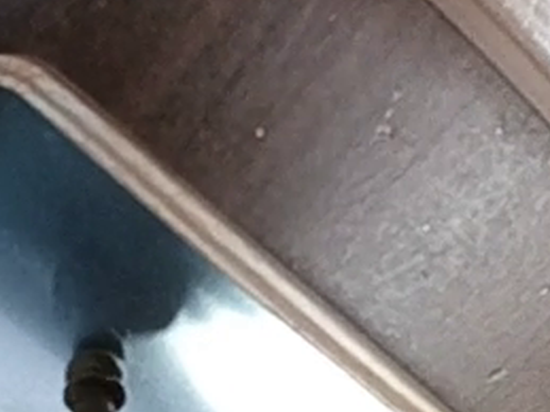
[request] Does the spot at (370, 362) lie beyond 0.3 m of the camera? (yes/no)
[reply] No.
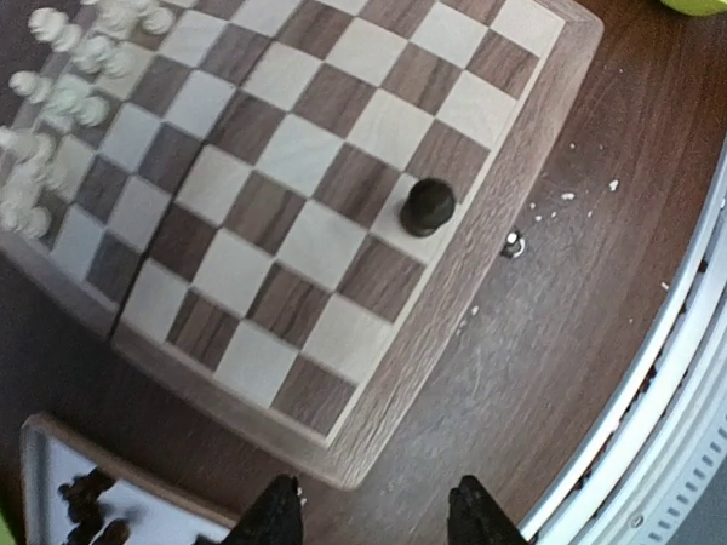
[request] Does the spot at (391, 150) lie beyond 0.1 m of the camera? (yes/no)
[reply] Yes.
